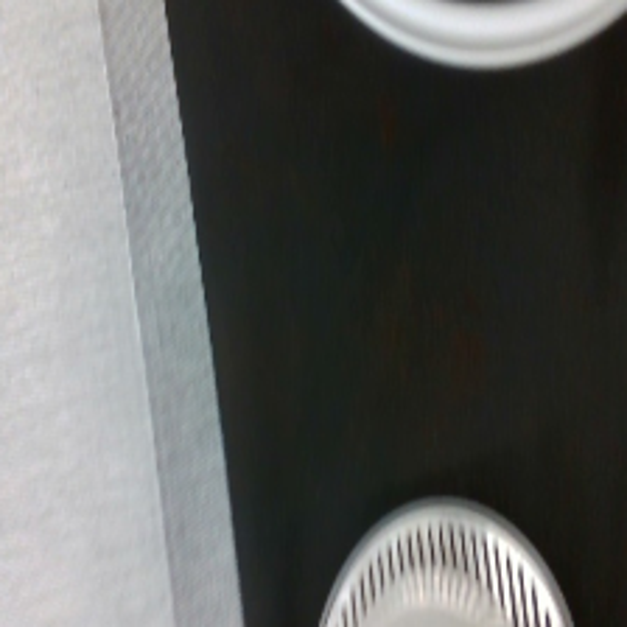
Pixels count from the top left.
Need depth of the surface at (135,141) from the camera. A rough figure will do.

43 centimetres

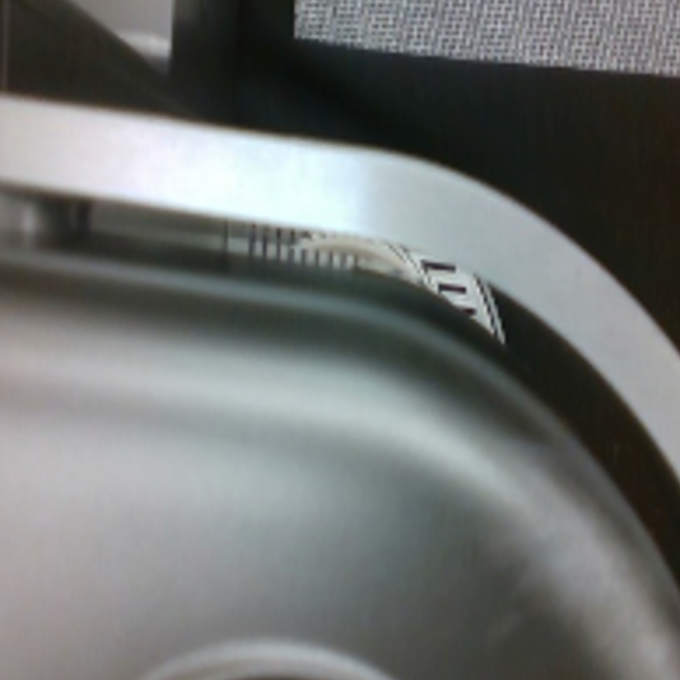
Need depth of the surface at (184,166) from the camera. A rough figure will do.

10 centimetres

